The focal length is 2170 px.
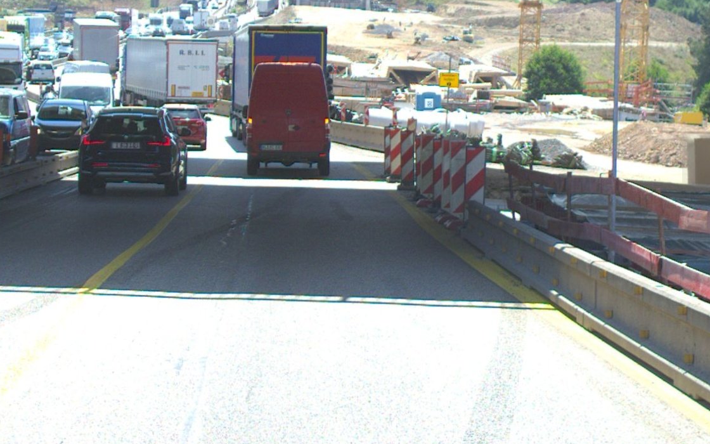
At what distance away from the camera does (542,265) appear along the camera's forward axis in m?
21.8

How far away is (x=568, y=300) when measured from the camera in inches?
751

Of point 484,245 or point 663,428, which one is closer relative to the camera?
point 663,428

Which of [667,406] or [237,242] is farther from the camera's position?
[237,242]

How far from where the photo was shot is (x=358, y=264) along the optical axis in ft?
77.0

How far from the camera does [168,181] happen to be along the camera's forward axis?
3914cm

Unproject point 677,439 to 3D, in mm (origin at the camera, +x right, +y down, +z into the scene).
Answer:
(1629, 1087, 11024)

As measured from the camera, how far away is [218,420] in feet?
37.1

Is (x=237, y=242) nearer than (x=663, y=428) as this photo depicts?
No

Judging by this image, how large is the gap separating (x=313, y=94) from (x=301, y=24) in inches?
825

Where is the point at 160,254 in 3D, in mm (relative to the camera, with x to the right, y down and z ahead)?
(-2184, 361, 24311)

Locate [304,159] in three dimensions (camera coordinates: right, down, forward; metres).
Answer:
(-1.16, -1.43, 49.90)

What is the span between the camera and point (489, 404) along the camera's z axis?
1214cm

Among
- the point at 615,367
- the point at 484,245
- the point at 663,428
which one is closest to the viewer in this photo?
the point at 663,428

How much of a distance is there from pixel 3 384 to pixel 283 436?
2451 millimetres

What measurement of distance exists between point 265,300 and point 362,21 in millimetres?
52201

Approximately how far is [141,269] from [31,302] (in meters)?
4.37

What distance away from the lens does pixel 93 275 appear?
69.7ft

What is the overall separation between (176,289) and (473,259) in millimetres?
5512

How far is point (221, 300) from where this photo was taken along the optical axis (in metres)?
18.6

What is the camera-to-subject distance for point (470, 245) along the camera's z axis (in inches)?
1053

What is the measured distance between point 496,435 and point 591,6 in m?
10.8

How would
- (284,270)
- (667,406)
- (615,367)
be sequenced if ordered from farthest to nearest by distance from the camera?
(284,270) → (615,367) → (667,406)
